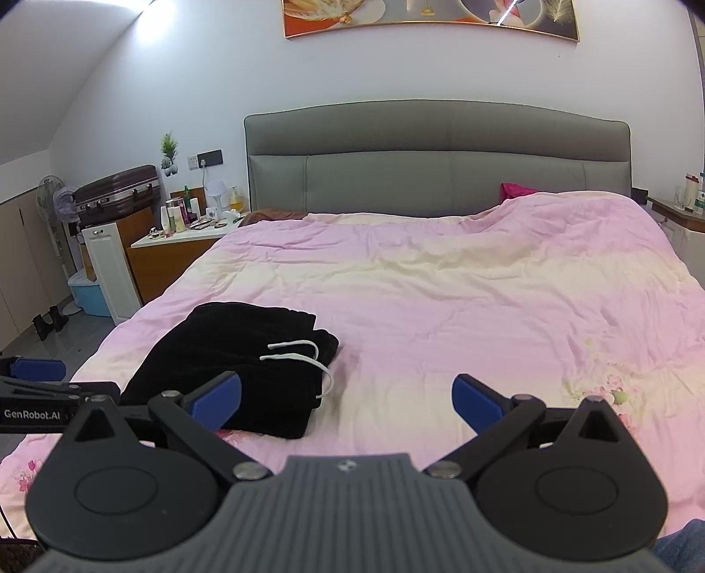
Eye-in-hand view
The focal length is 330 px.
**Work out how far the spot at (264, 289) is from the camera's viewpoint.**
~0.816 m

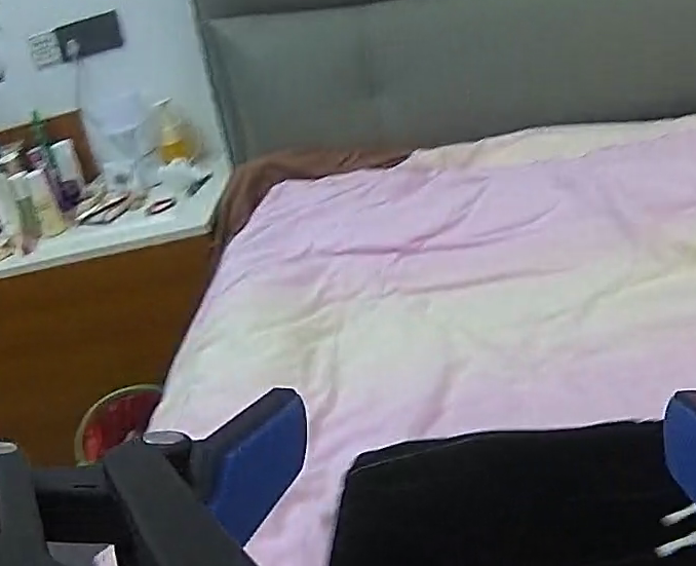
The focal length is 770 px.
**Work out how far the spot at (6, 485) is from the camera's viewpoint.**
~0.090 m

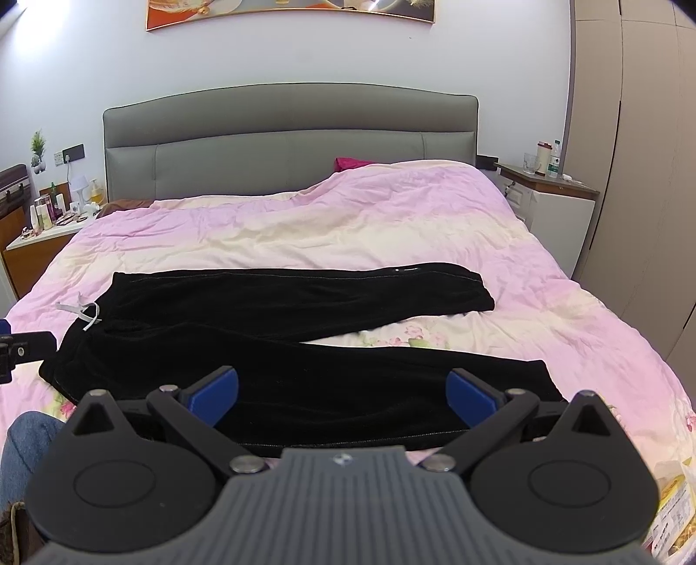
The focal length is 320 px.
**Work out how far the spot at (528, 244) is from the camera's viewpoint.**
~0.891 m

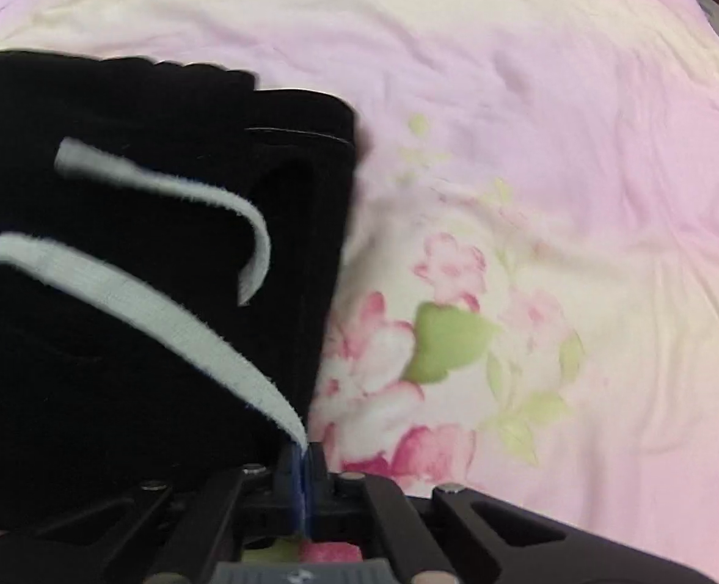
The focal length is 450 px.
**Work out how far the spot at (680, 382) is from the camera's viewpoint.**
~0.191 m

